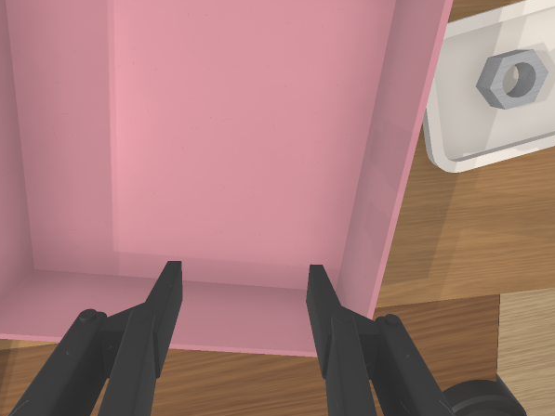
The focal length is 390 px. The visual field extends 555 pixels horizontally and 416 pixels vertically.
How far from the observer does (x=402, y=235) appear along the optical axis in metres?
0.300

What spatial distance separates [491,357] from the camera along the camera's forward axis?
35.1 centimetres

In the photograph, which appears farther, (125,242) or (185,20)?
(125,242)

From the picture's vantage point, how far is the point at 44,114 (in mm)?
250

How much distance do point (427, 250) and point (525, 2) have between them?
17.6 centimetres

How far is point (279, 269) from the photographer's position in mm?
301

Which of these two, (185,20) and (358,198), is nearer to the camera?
(185,20)

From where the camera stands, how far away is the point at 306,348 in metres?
0.246

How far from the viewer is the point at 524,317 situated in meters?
1.352

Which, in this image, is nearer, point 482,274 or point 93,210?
point 93,210

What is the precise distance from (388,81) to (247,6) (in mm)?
96

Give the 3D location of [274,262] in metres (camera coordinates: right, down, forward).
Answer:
(-0.002, 0.042, 0.299)

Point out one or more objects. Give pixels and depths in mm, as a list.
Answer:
- bin (196, 149): 264 mm
- nut (524, 84): 253 mm
- tray (465, 110): 265 mm

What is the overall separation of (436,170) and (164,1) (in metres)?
0.212

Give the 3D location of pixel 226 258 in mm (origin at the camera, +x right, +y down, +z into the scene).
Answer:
(-39, 38, 295)

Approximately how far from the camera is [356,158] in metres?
0.273

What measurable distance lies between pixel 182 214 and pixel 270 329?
101 mm

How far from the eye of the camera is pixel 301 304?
29.0 centimetres
